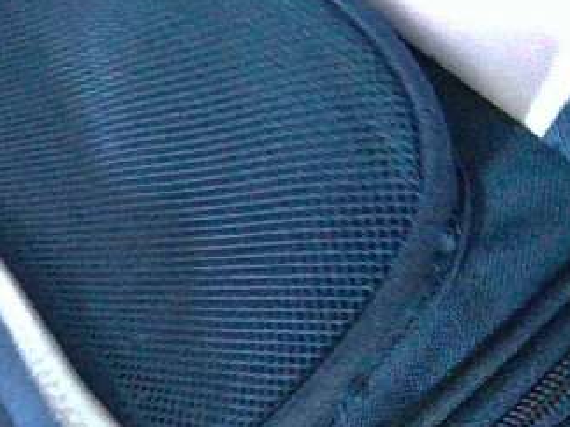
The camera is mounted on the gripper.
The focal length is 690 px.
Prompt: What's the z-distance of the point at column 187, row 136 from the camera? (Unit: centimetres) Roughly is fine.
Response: 15 centimetres

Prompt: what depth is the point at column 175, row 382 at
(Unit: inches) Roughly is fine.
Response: 5 inches

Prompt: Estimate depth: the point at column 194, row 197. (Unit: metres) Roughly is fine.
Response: 0.15 metres

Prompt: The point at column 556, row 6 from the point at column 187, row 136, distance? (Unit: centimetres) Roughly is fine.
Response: 8 centimetres

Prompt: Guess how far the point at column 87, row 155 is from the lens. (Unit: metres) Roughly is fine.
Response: 0.16 metres

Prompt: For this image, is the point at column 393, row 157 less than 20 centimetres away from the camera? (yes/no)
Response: yes

